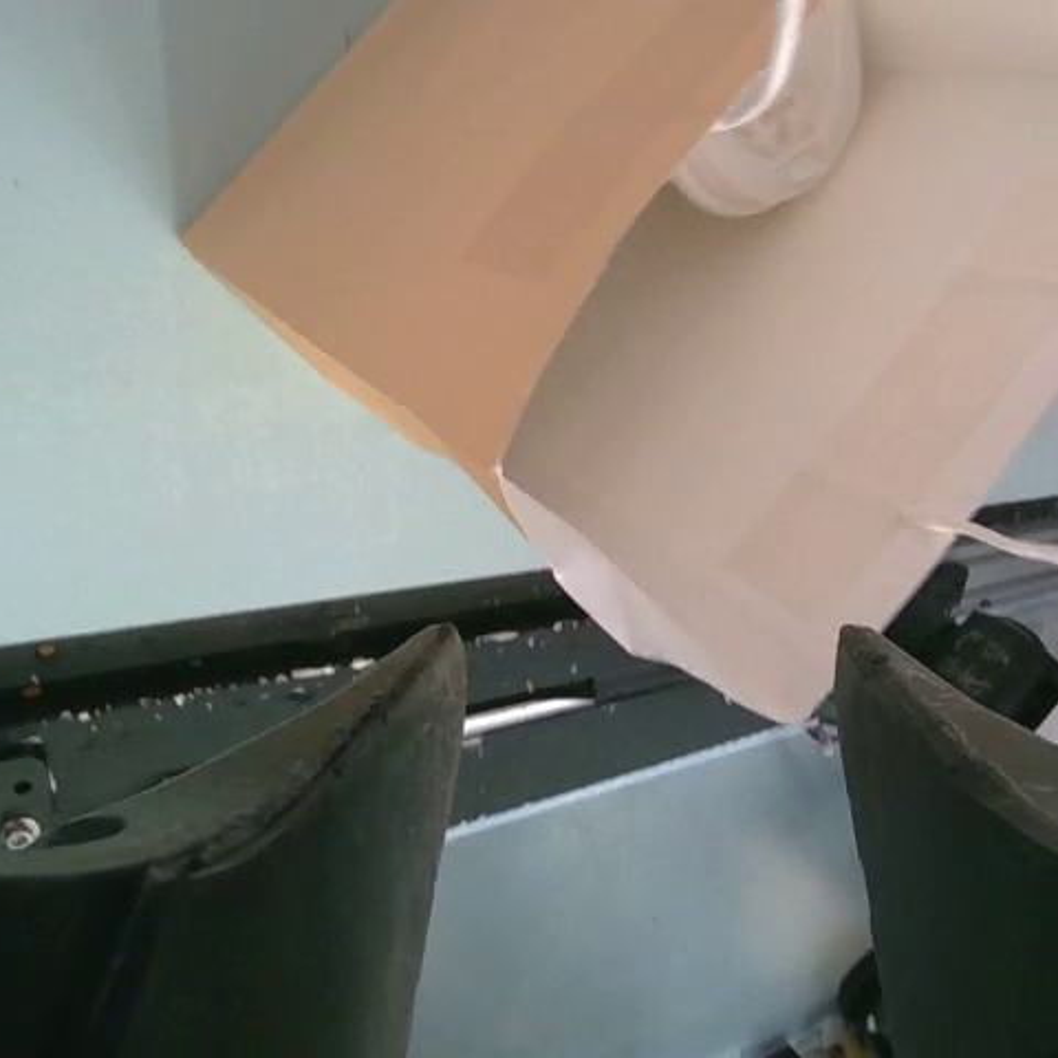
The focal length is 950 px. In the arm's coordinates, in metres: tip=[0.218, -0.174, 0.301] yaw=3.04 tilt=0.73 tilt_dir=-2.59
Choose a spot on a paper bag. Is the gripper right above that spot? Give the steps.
Paper bag: at (805, 373)
Going straight down, the gripper lands at: (211, 299)
Error right in the image ≈ 0.130 m
Error up in the image ≈ -0.006 m
Image right, in the arm's axes = (cos(yaw), sin(yaw)) = (cos(3.04), sin(3.04)) = (-0.995, 0.101)
Image up, in the arm's axes = (-sin(yaw), cos(yaw)) = (-0.101, -0.995)
Move = error right × image right + error up × image up = 0.130 × (-0.995, 0.101) + (-0.006) × (-0.101, -0.995) = (-0.129, 0.019) m
Goal = tip + move = (0.218, -0.174) + (-0.129, 0.019) = (0.089, -0.155) m
Distance to move = √((-0.129)² + 0.019²) = 0.130 m
Lined up (within 0.02 m)? 0.130 ≥ 0.02, so no
